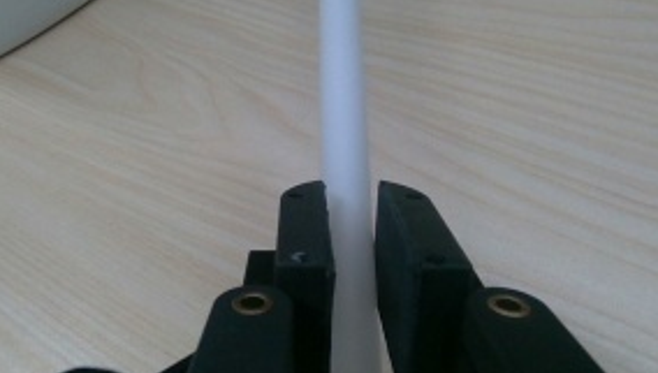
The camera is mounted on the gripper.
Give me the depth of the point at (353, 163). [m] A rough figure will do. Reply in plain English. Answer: Looking through the camera, the point at (353, 163) is about 0.12 m away.
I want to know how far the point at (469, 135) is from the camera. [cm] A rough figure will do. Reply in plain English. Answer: The range from the camera to the point at (469, 135) is 19 cm.
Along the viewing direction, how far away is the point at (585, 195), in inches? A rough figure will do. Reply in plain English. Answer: The distance from the camera to the point at (585, 195) is 7 in.
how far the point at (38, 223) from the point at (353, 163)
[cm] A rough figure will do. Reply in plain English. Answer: The point at (353, 163) lies at a distance from the point at (38, 223) of about 13 cm.
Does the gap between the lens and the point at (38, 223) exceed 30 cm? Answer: No
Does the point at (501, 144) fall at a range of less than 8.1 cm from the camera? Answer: No
